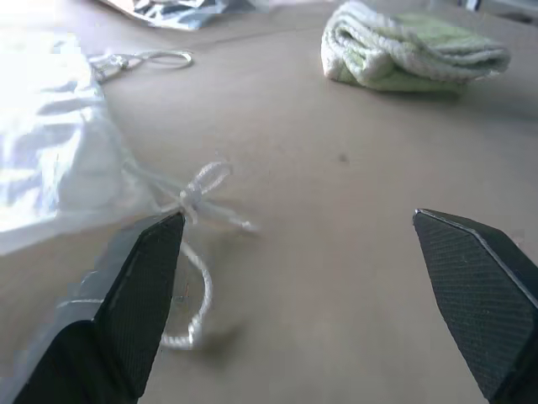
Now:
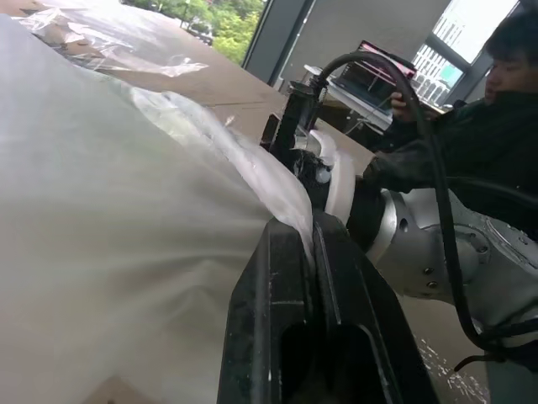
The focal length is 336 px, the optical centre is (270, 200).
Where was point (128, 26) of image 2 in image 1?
out of view
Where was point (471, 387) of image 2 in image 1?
out of view
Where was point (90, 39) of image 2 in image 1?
out of view
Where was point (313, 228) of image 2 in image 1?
on the gripper
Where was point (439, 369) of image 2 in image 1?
out of view
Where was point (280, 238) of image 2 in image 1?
on the gripper
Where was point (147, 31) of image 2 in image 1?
out of view
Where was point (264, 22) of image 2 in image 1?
out of view
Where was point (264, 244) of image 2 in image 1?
on the gripper
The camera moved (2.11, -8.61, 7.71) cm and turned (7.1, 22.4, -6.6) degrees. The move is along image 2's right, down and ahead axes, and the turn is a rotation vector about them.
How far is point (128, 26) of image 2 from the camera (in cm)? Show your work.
Same point in image 1: out of view, so can't triangulate
Estimated depth ≈ 45.8 cm
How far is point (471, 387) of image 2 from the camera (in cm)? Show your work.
Same point in image 1: out of view, so can't triangulate
Estimated depth ≈ 23.8 cm
